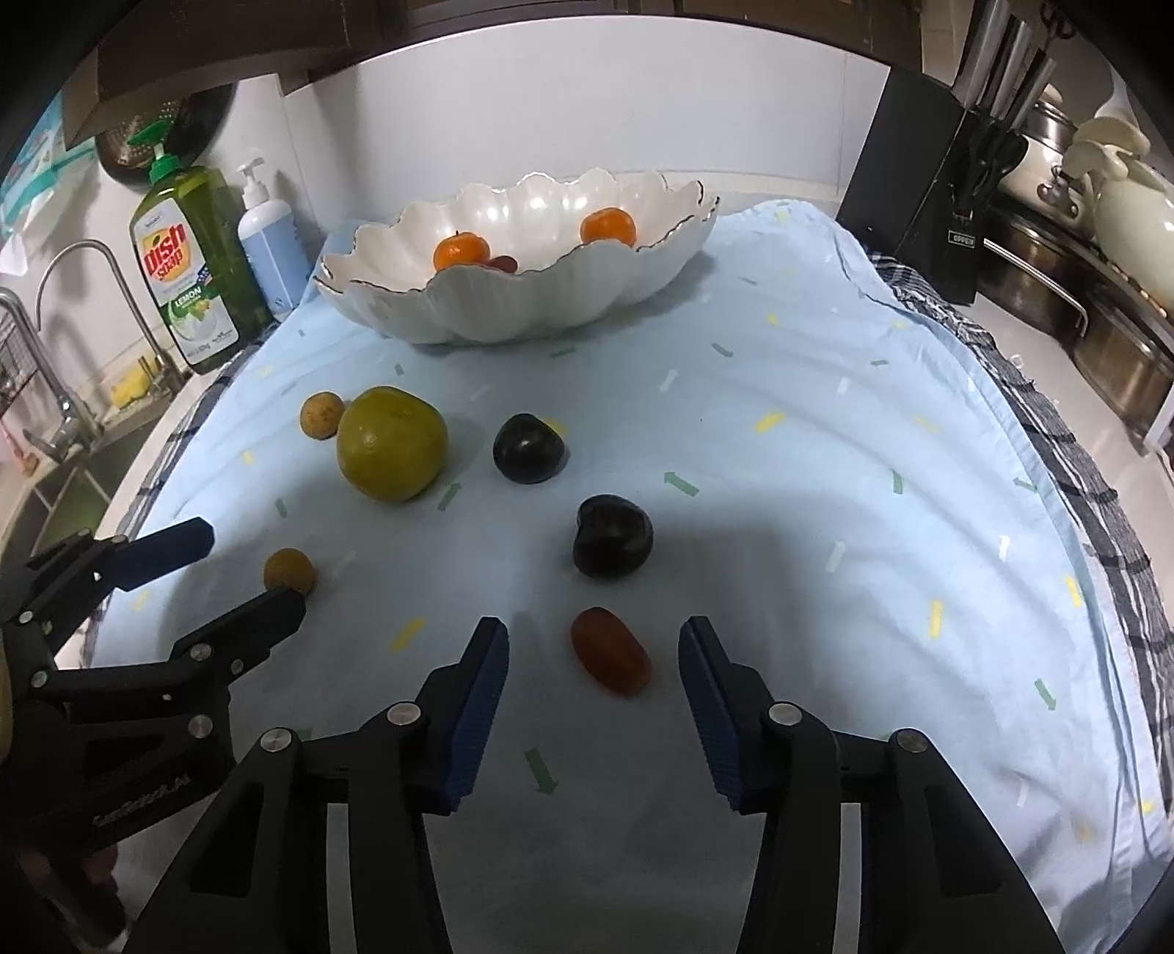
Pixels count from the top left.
In a mirror-image copy of the picture, is the yellow fruit at pixel (393, 439) farther right than the small brown fruit at pixel (605, 643)?
A. yes
B. no
A
If you listed the objects in the order a Hebrew reader scans a line, which comes first, the yellow fruit at pixel (393, 439) or the small brown fruit at pixel (605, 643)?
A. the yellow fruit
B. the small brown fruit
B
